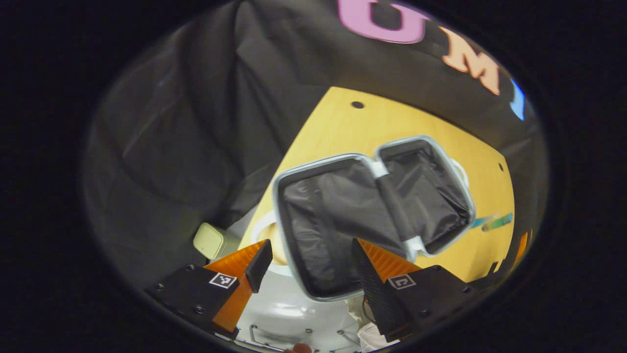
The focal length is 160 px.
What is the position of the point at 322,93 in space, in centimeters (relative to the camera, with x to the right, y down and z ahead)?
(4.3, -46.6, 65.5)

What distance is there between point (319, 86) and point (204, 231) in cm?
103.5

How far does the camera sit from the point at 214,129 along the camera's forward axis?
57.6cm

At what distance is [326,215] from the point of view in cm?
29.7

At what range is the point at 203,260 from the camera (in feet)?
2.378

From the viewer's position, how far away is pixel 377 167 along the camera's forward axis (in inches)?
11.94

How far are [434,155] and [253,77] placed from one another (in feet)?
2.651

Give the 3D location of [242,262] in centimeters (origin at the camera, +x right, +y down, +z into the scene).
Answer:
(-5.0, 6.7, 8.9)

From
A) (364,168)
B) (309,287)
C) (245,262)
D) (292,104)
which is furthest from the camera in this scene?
(292,104)

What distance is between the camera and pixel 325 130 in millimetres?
473

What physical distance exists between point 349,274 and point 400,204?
0.179m

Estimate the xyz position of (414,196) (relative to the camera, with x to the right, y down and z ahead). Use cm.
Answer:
(24.8, 5.0, 32.6)

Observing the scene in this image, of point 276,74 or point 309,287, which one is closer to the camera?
point 309,287

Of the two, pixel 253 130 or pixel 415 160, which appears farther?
pixel 253 130

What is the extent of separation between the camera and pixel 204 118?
48.5 cm

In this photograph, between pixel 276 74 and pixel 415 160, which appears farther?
pixel 276 74

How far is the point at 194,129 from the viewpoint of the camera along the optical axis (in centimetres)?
45.2

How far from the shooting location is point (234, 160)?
2.643ft

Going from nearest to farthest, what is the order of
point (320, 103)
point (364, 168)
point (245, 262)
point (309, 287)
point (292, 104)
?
point (245, 262) < point (309, 287) < point (364, 168) < point (320, 103) < point (292, 104)

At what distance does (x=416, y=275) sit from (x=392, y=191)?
240 mm

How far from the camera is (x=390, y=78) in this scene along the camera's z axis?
0.437 m

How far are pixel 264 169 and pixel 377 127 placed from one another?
797mm

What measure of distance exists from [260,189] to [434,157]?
1.020m
